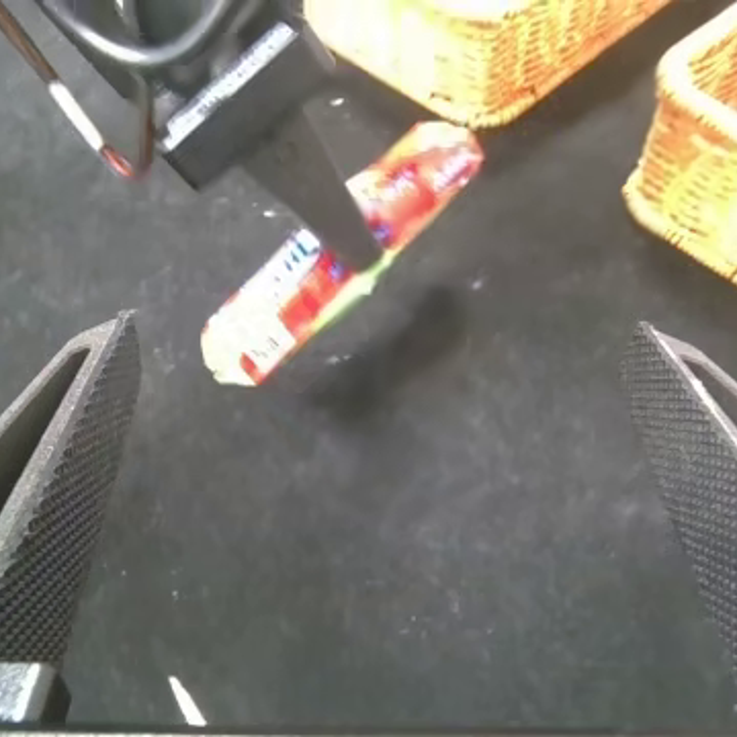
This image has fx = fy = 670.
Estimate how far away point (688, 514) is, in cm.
10.1
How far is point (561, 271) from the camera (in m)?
0.30
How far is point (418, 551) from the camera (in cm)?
24.6
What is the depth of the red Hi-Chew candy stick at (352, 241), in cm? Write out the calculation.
Real span: about 13.3 cm
Edge pixels: (214, 376), (467, 131)
Span in pixels = sqrt((467 - 214)^2 + (376 - 131)^2) = 352 px
Depth = focal length * real span / span in pixels = 670 * 13.3 / 352 = 25.3 cm
